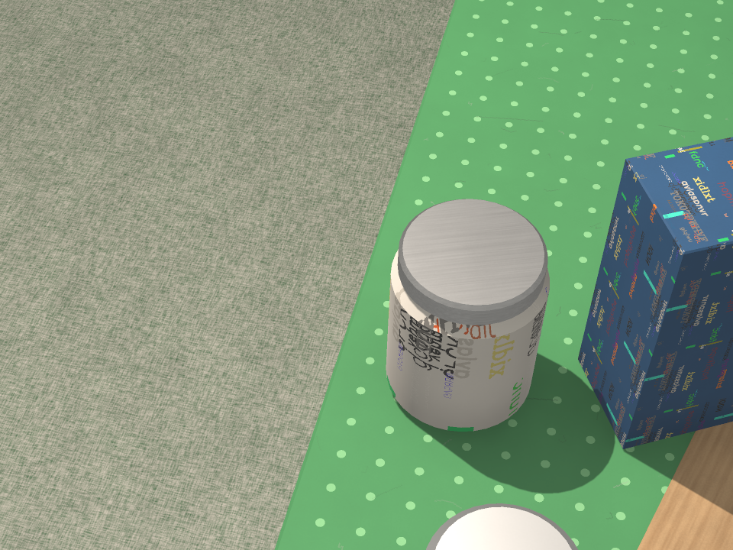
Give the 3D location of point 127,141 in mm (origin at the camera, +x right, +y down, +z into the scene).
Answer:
(-389, -216, 2086)

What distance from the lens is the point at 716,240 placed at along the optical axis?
0.573 meters

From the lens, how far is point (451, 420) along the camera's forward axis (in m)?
0.681

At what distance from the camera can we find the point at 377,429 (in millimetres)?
695

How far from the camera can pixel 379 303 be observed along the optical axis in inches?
29.63

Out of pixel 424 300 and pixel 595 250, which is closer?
pixel 424 300

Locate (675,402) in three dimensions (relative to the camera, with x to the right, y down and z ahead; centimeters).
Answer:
(16.0, 6.6, 66.7)

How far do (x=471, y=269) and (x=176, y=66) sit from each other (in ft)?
5.451

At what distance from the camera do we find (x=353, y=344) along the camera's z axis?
2.404ft

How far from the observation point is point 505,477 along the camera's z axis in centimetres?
67.8

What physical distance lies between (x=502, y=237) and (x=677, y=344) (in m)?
0.100

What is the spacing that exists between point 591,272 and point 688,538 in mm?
181

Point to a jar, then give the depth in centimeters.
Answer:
(466, 314), 61.8 centimeters

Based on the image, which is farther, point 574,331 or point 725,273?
point 574,331

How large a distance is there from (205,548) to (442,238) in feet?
3.487

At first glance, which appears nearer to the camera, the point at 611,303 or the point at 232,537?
the point at 611,303

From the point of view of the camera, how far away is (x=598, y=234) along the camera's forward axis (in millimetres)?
791

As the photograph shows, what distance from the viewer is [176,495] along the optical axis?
166.1 centimetres
